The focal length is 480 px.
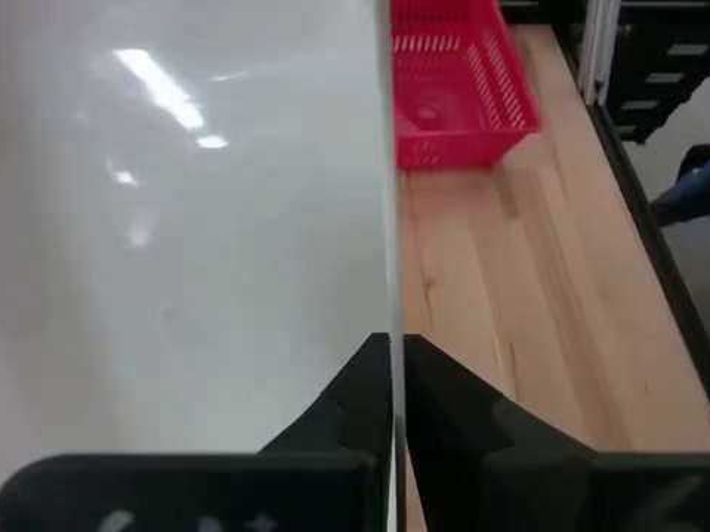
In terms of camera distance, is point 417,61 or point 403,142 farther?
point 417,61

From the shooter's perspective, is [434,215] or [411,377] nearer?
[411,377]

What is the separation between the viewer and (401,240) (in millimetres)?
359

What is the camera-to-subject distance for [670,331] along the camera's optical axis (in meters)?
0.352

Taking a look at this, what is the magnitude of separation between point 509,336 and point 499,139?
14.4cm

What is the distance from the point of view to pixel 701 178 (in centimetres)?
75.4

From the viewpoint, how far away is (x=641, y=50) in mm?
522

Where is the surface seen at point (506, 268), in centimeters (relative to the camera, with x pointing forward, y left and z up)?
(36.0, -11.4, -0.2)

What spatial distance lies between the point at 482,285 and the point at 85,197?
26.0 centimetres

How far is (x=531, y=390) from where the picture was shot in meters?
0.323

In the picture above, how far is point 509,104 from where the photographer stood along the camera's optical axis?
1.253 feet

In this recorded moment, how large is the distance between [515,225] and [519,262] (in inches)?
1.27

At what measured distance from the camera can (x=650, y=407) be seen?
0.326 metres

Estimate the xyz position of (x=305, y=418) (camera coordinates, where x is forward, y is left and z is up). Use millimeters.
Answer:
(66, 7, -21)

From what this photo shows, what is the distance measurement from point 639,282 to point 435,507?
0.357 meters

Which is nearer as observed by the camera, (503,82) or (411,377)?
(411,377)

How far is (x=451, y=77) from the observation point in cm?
43.7
